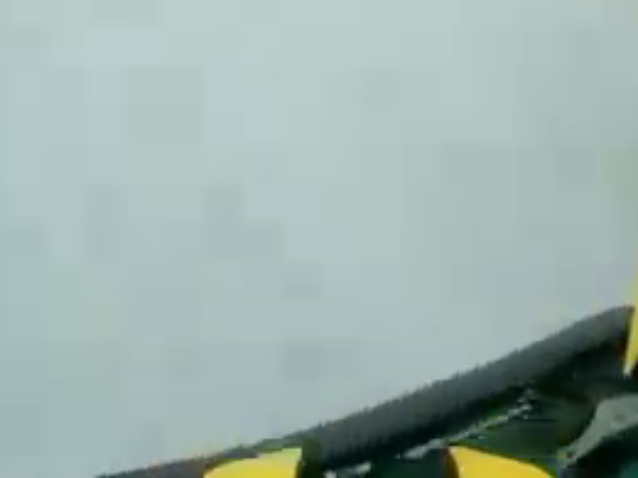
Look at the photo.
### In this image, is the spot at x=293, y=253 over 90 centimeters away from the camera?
no

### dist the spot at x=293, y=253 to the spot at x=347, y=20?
roughly 34.9 centimeters

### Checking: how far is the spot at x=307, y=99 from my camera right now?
roughly 65.5 centimeters

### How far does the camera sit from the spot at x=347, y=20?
roughly 70.3 centimeters

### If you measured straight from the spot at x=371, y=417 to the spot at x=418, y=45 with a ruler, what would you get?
roughly 53.7 centimeters

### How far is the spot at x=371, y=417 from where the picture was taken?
roughly 53.5 centimeters

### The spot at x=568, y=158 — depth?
roughly 82.2 centimeters

